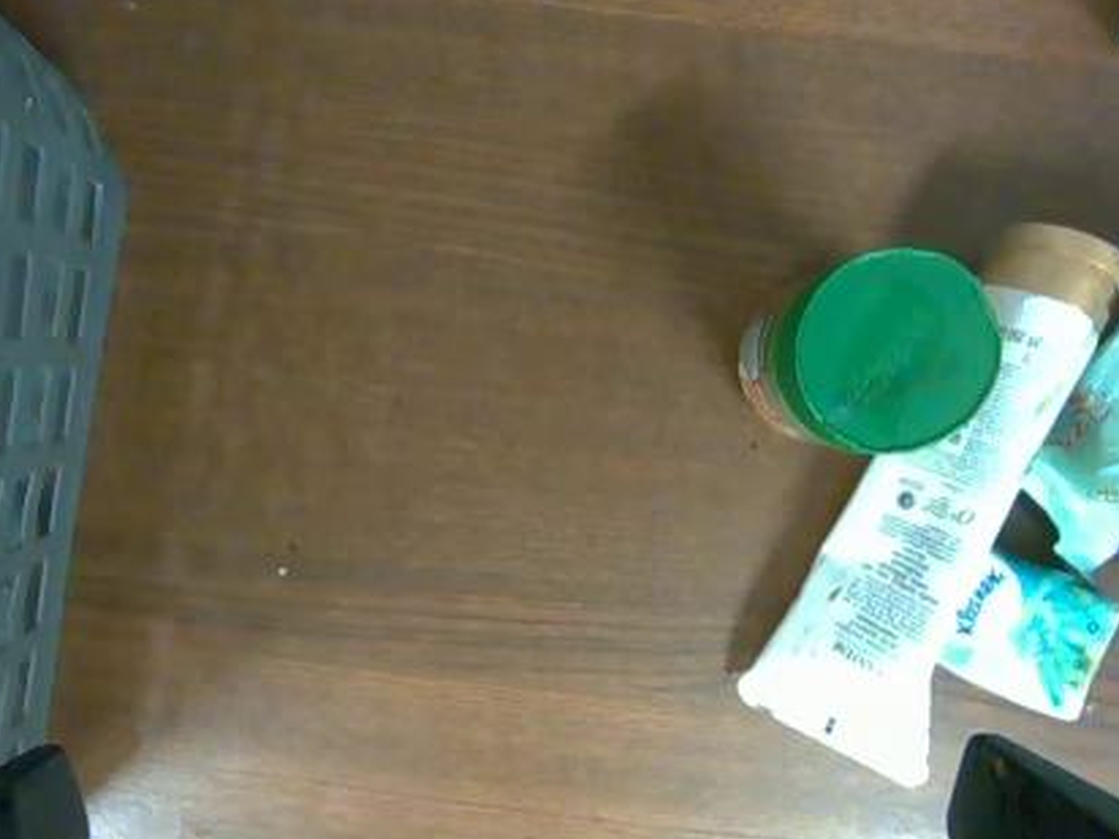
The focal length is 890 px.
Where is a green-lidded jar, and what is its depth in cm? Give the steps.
Pixel: (867, 365)
Edge pixels: (826, 278), (927, 443)
Apparent span = √((927 - 826)² + (443 - 278)²) = 193 px
Actual span ≈ 6.1 cm
Distance from the camera = focal length × actual span / apparent span = 890 × 6.1 / 193 = 28.1 cm
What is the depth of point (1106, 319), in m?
0.33
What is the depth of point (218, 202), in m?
0.36
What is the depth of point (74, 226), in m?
0.31
